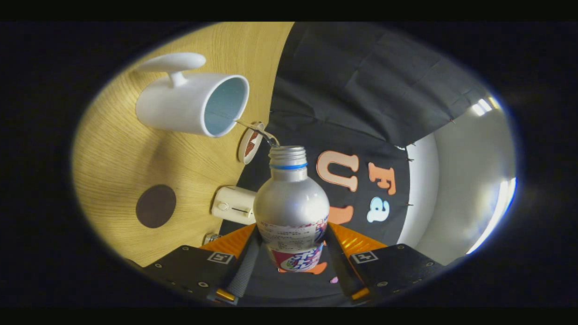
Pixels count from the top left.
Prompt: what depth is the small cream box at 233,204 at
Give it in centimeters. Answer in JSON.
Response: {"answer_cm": 42.3}

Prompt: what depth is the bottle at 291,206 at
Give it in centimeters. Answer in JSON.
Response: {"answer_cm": 10.0}

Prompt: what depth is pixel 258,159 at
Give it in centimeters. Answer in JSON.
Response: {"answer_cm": 77.0}

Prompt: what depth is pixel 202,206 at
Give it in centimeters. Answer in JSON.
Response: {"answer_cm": 35.1}

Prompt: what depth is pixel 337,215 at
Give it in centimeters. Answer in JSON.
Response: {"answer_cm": 81.4}

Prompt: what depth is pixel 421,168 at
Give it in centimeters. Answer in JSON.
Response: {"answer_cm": 118.9}

